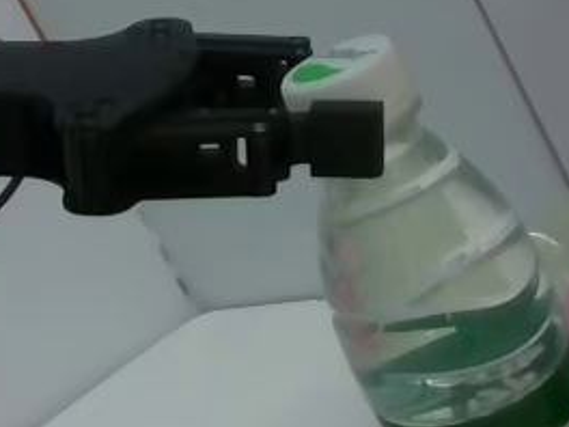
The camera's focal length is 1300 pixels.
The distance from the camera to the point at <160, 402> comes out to 82.4 cm.
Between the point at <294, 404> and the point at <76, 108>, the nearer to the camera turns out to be the point at <76, 108>.
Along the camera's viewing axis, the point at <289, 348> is 79.5 cm out.
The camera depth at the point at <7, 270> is 91.6 cm.
